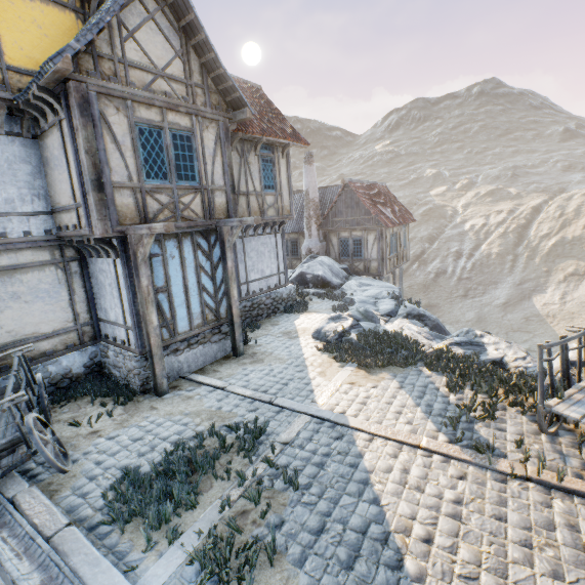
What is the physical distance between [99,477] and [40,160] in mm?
7327

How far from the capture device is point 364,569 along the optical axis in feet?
12.8

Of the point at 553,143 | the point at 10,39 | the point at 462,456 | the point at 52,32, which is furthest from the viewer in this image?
the point at 553,143

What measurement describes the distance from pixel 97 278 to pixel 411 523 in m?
8.71

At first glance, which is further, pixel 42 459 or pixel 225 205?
pixel 225 205

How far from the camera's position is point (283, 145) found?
13.1 meters

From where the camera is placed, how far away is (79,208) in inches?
280

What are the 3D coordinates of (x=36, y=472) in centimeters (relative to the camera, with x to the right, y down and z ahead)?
(-449, 315, 580)

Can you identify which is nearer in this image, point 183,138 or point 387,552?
point 387,552

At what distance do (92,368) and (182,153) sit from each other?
6309 millimetres

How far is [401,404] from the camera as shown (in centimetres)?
702

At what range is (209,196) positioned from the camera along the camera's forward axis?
29.6 ft

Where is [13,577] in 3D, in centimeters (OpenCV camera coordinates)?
(-333, 339, 399)

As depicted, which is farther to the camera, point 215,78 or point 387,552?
point 215,78

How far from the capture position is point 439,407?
6.82 metres

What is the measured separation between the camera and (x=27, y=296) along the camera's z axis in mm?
7793

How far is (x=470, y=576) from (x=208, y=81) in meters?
11.1

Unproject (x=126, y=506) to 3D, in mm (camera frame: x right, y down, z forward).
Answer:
(-2477, 3177, 4971)

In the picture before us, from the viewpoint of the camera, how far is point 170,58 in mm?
7828

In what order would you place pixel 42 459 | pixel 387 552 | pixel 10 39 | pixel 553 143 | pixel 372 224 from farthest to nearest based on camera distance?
1. pixel 553 143
2. pixel 372 224
3. pixel 10 39
4. pixel 42 459
5. pixel 387 552

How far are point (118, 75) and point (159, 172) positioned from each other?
209cm

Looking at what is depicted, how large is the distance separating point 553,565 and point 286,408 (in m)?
4.53

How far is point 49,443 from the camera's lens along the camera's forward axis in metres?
5.59
